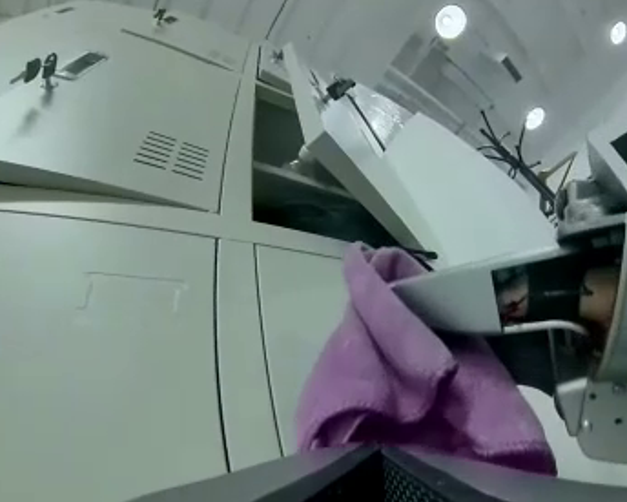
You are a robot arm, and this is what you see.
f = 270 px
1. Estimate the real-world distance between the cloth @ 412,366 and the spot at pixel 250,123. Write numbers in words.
Forty-one centimetres.
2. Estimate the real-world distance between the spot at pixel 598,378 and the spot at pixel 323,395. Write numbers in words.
Eleven centimetres.
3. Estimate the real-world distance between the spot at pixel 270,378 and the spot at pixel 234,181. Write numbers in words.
Twenty centimetres.
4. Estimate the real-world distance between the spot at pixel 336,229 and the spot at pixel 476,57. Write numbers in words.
Four hundred ninety centimetres.
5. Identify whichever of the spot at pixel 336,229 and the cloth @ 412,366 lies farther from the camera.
The spot at pixel 336,229.
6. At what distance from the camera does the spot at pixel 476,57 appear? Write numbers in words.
Three hundred forty-one centimetres.
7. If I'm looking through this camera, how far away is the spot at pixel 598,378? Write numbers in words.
Five centimetres.
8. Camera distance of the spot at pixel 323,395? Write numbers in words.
Eleven centimetres.
